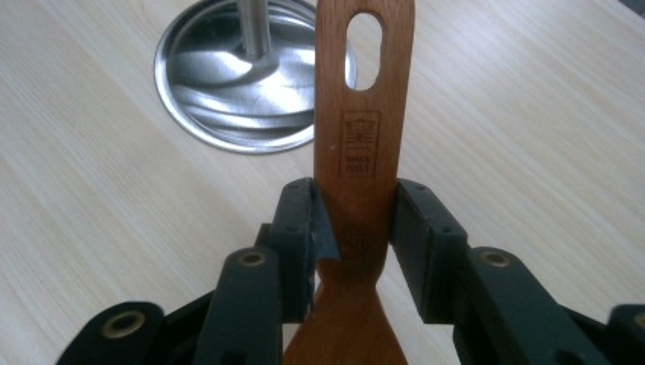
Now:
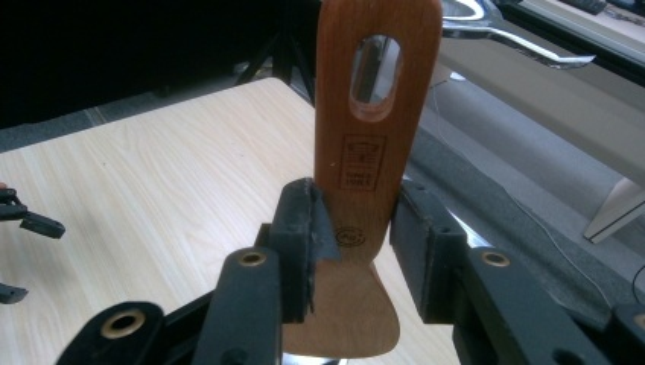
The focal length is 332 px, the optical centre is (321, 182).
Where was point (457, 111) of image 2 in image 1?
out of view
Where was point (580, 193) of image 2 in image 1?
out of view
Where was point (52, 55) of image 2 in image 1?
out of view
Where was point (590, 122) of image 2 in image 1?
out of view
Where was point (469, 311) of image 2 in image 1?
on the gripper
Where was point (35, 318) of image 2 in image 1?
out of view
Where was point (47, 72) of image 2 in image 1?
out of view
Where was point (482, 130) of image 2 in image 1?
out of view
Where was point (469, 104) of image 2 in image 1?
out of view
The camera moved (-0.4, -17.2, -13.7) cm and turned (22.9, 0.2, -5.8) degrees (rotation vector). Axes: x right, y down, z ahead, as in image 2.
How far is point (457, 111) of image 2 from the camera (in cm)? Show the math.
Match in image 1: out of view, so can't triangulate
Depth by eye ~ 211.7 cm
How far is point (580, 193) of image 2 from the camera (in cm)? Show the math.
Match in image 1: out of view, so can't triangulate
Depth by eye ~ 179.6 cm
